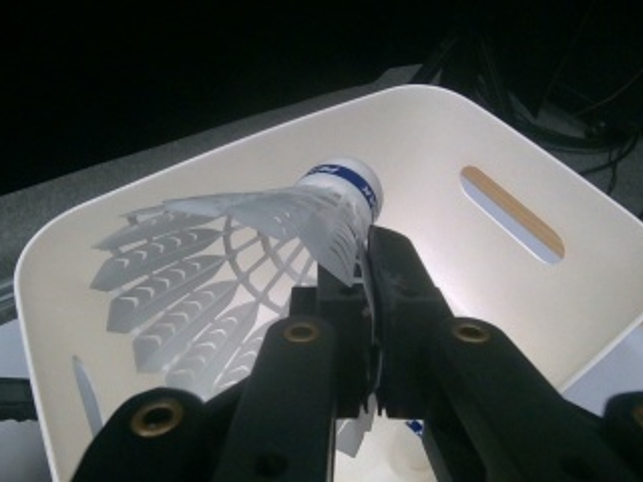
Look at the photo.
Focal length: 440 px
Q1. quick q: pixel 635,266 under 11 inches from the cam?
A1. Yes.

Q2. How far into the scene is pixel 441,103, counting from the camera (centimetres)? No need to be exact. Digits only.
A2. 28

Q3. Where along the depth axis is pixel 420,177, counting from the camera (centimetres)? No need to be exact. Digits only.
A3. 32

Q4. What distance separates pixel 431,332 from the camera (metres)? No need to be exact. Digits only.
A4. 0.08

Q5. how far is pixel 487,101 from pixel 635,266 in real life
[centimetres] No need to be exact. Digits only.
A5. 135

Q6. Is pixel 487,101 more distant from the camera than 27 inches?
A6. Yes.

